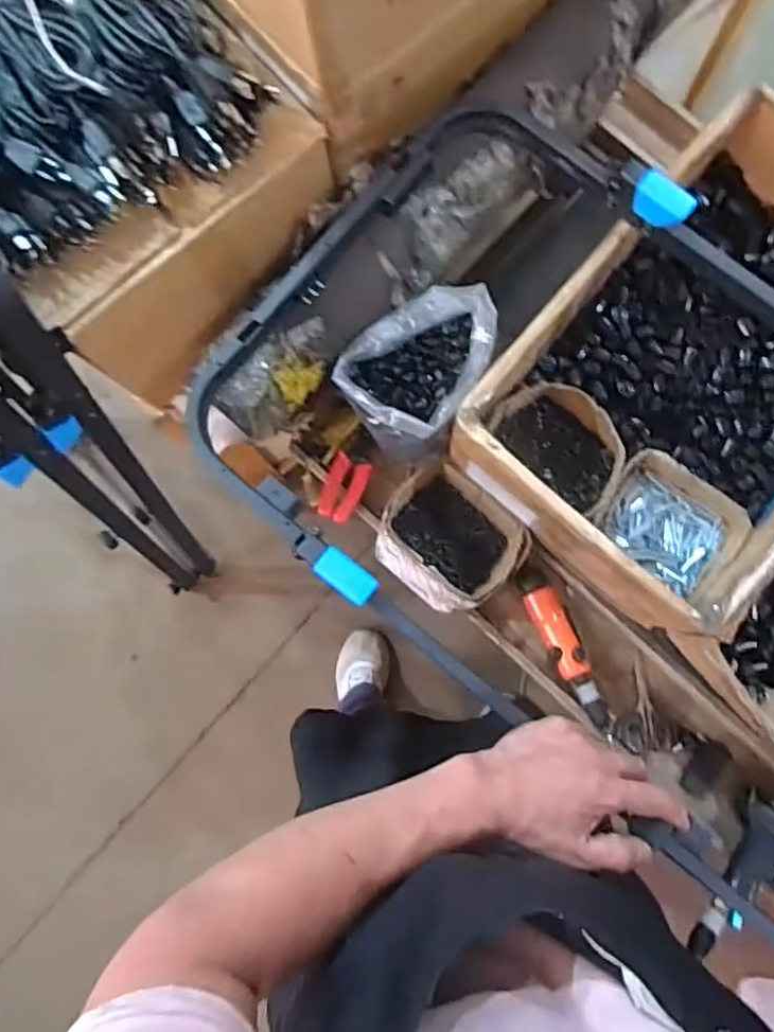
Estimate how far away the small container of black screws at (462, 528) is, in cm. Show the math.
Opposite edges: (394, 492), (504, 586)
Physical size parallel to the image plane ≈ 17.9 cm
Size in the image = √((504 - 394)² + (586 - 492)²) = 145 px
Focal length ≈ 650 px
Depth = focal length · physical size / size in the image = 650 · 17.9 / 145 = 80.2 cm
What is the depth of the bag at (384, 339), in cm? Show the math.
Opposite edges: (352, 408), (496, 309)
Physical size parallel to the image plane ≈ 20.9 cm
Size in the image = √((496 - 352)² + (408 - 309)²) = 175 px
Depth = focal length · physical size / size in the image = 650 · 20.9 / 175 = 77.6 cm
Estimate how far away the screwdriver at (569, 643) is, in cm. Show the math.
Opposite edges: (527, 572), (608, 732)
Physical size parallel to the image plane ≈ 22.9 cm
Size in the image = √((608 - 527)² + (732 - 572)²) = 179 px
Depth = focal length · physical size / size in the image = 650 · 22.9 / 179 = 83.2 cm
